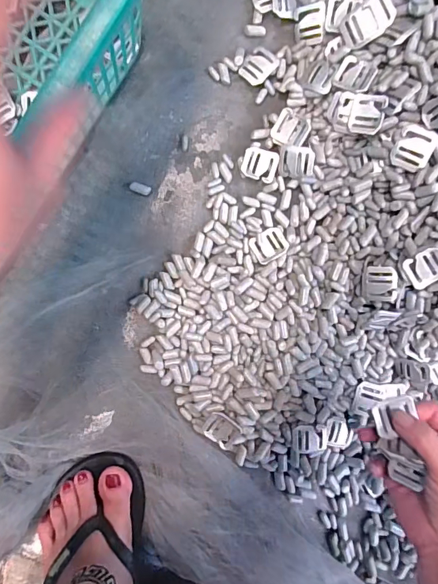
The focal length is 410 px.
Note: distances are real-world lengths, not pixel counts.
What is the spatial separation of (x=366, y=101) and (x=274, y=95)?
3.62 inches

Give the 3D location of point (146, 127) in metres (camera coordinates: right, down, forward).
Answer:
(-0.071, -0.160, 0.403)

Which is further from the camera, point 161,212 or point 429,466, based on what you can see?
point 161,212

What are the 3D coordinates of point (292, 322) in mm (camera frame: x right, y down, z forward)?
(73, 30, 412)

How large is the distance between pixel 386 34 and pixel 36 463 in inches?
20.89

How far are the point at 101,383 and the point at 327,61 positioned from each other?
374 millimetres

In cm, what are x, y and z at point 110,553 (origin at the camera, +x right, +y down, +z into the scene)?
(-10.2, 24.6, 38.9)

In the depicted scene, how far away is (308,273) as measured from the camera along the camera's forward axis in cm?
41.1

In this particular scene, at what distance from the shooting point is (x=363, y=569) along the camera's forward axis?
0.435 m

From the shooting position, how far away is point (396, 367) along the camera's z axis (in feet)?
1.434

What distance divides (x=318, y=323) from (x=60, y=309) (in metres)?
0.259

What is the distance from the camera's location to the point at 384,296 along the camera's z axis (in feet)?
1.316

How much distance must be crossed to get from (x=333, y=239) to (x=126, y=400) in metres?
0.254

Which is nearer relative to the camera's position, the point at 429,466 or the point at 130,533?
the point at 429,466

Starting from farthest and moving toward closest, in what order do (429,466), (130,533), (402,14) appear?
1. (130,533)
2. (402,14)
3. (429,466)

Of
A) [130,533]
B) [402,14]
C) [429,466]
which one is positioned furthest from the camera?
[130,533]

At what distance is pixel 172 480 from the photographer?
0.414 m

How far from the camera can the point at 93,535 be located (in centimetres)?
39.3

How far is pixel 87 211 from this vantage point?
422mm

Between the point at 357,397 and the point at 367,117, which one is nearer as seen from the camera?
the point at 367,117

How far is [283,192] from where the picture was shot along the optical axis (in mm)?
420

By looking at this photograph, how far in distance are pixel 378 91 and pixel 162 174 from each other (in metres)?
0.217

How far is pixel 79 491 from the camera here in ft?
1.327
